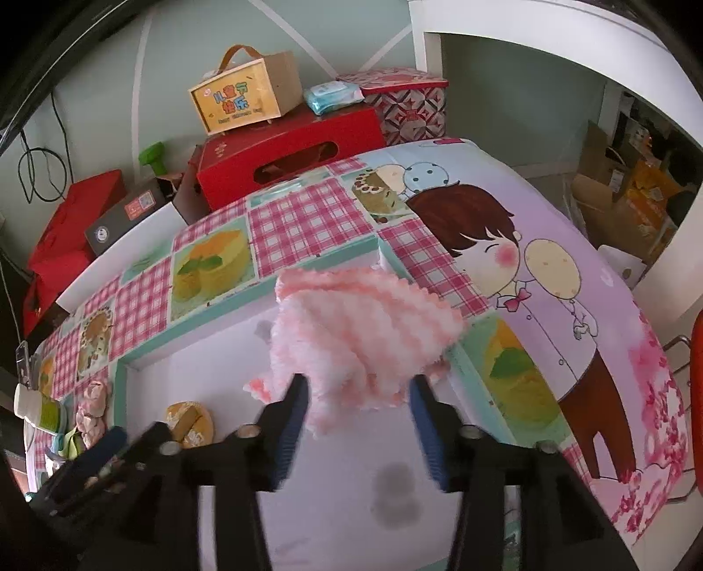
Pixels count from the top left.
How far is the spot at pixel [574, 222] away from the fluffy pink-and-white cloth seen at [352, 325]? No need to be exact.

0.42m

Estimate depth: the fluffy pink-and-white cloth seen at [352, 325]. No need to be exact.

0.17m

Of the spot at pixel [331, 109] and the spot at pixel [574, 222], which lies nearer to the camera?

the spot at pixel [574, 222]

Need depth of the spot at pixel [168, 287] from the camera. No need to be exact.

0.28m

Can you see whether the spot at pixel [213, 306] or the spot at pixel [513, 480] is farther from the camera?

the spot at pixel [213, 306]

